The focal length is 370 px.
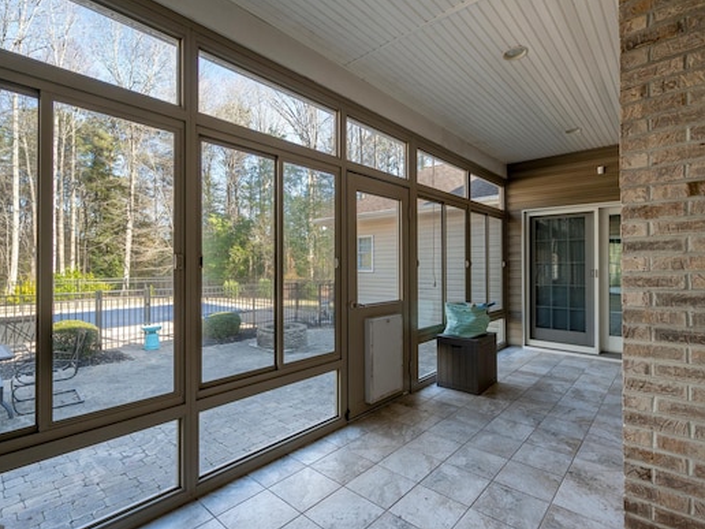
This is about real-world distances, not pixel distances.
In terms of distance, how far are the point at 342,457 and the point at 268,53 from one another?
2.97m

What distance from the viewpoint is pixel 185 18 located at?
2168 millimetres

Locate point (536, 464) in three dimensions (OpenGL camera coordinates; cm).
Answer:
(130, -141, -261)

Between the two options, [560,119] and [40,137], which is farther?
[560,119]

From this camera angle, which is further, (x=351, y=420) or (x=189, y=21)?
(x=351, y=420)

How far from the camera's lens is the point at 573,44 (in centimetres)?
290

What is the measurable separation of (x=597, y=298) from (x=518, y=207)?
184cm

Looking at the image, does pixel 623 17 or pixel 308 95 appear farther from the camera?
pixel 308 95

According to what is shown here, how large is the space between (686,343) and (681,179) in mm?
610

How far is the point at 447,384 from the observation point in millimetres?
4158

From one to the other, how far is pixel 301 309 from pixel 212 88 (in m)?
1.70

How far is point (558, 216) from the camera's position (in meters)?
5.96

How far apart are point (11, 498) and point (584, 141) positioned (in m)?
6.67

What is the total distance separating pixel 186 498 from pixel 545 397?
3.49 meters

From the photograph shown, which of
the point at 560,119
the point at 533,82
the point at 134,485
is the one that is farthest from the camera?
the point at 560,119

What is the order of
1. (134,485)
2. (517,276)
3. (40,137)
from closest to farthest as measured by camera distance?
1. (40,137)
2. (134,485)
3. (517,276)

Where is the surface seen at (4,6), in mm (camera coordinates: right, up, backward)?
(-1575, 1168, -1630)

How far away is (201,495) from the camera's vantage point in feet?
7.30

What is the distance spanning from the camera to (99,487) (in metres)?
2.04

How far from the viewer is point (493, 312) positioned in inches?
232

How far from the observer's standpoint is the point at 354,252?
3.34 m

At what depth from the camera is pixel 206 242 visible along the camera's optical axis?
2.33 m

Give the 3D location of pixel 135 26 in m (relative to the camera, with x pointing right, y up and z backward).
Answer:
(-1.23, 1.34, -2.05)
